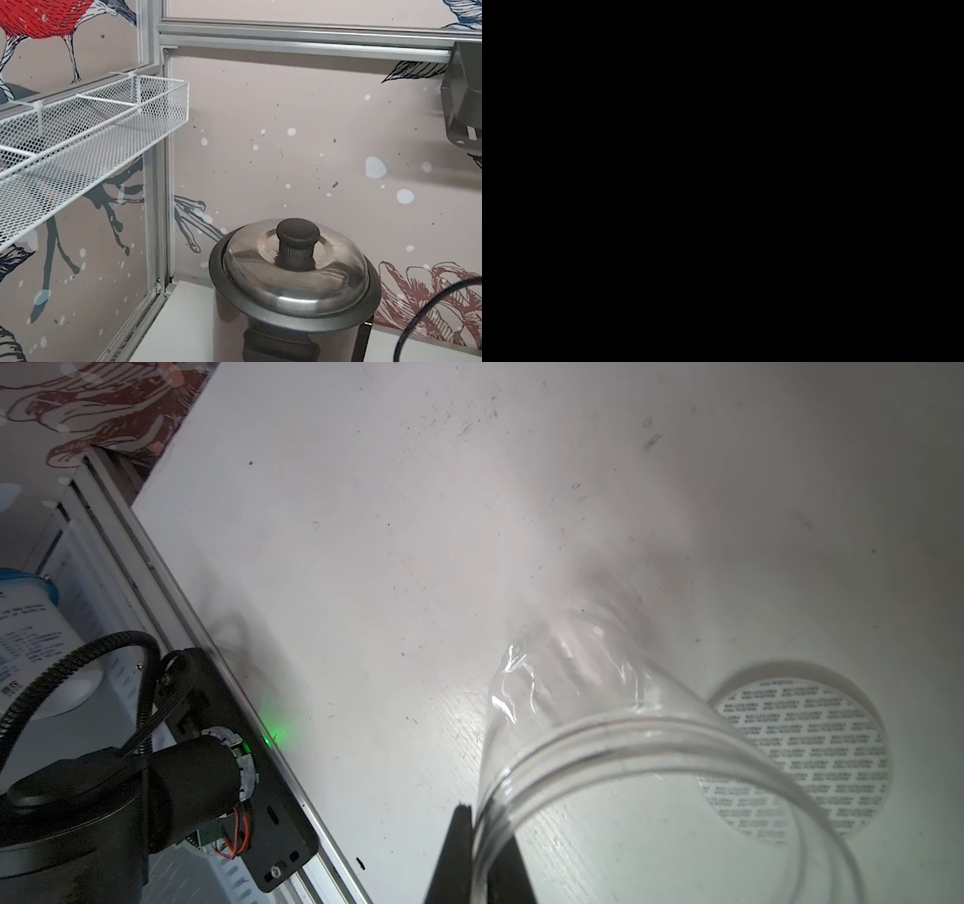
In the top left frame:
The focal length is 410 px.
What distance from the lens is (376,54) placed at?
22.25 inches

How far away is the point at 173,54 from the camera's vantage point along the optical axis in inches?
26.16

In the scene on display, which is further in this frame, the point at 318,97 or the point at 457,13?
the point at 318,97

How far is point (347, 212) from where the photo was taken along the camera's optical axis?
69.6cm

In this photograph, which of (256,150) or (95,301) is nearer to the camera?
(95,301)

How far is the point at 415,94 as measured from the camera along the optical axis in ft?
2.025

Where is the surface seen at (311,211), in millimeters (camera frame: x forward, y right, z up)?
(709, 111, -49)

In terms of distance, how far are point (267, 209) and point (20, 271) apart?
409 mm

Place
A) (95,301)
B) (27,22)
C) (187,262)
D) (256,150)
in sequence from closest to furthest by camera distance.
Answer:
1. (27,22)
2. (95,301)
3. (256,150)
4. (187,262)

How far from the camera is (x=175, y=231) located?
78.0cm

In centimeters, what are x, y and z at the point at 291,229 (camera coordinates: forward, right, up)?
(50.2, 5.6, -5.4)

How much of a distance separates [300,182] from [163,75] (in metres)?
0.276

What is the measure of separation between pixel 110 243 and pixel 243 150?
0.257 m

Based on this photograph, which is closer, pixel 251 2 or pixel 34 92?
pixel 34 92

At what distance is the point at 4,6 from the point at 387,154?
1.748 ft

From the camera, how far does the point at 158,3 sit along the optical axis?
61.8 centimetres

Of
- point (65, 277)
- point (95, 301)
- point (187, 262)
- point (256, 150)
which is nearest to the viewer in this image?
point (65, 277)

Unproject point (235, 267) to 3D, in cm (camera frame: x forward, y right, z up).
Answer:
(48.8, -0.9, -9.5)

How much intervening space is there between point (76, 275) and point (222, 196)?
28.4 centimetres

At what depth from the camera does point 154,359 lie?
59.0 centimetres

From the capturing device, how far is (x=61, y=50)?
468mm

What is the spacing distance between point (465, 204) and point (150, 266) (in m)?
0.529

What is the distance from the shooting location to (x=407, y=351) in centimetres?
66.2
